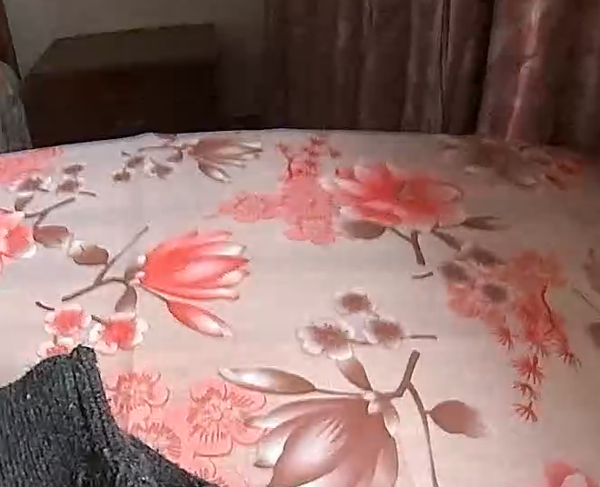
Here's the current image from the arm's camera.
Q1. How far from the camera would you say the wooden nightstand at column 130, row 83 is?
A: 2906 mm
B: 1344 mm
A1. B

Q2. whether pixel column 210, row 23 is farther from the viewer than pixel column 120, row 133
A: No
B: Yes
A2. B

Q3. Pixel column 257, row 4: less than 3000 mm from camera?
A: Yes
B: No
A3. A

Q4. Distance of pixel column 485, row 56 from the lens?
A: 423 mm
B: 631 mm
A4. A

